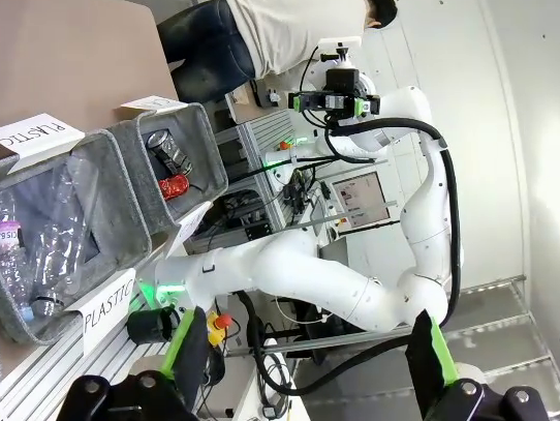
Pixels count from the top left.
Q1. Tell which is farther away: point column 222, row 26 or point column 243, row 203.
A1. point column 243, row 203

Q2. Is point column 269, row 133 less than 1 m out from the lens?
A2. no

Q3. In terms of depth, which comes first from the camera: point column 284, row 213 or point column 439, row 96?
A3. point column 284, row 213

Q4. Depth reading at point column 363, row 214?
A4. about 2.82 m

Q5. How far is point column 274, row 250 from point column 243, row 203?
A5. about 1.52 m

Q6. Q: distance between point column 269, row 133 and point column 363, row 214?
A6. about 1.11 m

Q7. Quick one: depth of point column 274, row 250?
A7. about 0.78 m

